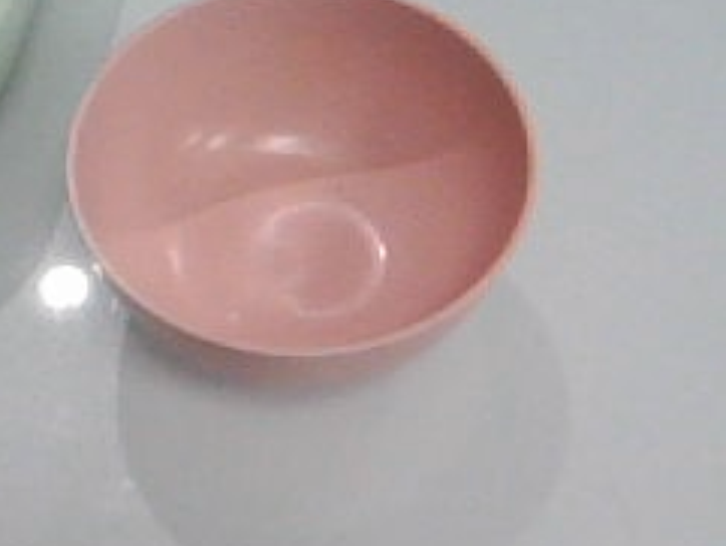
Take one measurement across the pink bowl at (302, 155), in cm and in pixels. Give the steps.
Actual size: about 13.2 cm
Edges: (70, 170), (531, 170)
Apparent size = 531 - 70 = 461 px
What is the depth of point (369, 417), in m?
0.448
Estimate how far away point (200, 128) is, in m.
0.469
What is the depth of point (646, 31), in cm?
51.5
